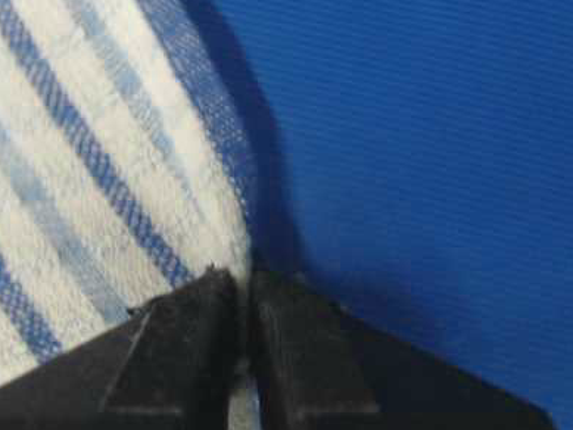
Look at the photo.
> From where this photo was taken, how far away is the towel at (239, 410)?
[A] 323 millimeters
[B] 69 millimeters
[C] 699 millimeters
[D] 149 millimeters
D
> Estimate the distance from the camera to point (455, 420).
[A] 154 millimeters
[B] 87 millimeters
B
> In this picture, how far from the camera is point (503, 136)?
[A] 170 millimeters
[B] 89 millimeters
A
